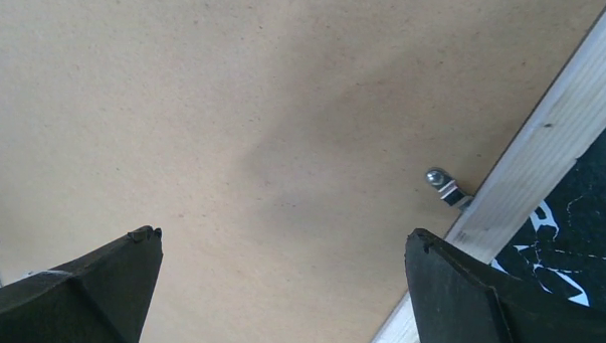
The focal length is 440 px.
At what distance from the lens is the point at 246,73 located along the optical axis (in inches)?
6.81

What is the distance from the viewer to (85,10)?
0.19 metres

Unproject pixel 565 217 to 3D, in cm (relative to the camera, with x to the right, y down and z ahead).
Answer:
(9.2, 1.6, 15.2)

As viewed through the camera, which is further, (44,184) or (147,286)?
(44,184)

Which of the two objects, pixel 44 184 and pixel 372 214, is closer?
pixel 372 214

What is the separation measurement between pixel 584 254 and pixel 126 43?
202mm

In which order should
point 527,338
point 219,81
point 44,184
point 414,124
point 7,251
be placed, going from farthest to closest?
point 7,251, point 44,184, point 219,81, point 414,124, point 527,338

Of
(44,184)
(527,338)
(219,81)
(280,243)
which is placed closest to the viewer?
(527,338)

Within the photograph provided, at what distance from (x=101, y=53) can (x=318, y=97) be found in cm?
10.9

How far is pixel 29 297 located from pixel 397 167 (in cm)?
12.4

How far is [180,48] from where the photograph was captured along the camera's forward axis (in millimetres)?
180

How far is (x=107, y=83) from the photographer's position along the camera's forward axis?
0.21 m

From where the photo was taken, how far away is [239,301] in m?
0.26

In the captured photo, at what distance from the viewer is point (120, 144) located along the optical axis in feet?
0.75

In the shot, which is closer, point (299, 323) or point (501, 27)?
point (501, 27)

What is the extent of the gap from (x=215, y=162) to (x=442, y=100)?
10.8cm

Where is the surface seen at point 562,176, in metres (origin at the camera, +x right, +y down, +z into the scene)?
(0.085, 0.002, 0.142)

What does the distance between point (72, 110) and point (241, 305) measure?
0.14 meters

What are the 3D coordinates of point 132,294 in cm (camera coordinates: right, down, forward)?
(-4.9, 3.5, 12.2)

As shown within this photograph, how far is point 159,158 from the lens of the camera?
8.70 inches

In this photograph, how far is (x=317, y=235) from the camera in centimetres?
20.2

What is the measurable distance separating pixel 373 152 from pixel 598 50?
0.08 meters

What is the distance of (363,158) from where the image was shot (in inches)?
6.69
